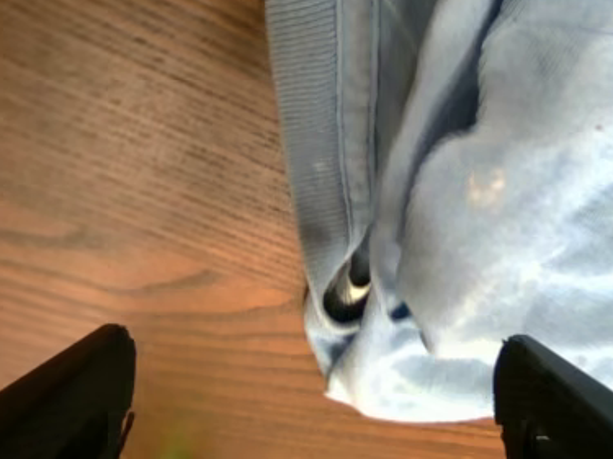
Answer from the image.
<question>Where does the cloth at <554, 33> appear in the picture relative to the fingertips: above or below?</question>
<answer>above</answer>
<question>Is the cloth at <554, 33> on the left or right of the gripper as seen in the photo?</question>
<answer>right</answer>
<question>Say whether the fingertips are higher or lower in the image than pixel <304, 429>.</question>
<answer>higher</answer>
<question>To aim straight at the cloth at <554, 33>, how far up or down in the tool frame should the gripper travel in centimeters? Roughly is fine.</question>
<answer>5 up</answer>
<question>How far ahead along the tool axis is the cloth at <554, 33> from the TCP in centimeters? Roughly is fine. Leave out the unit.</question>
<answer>3</answer>
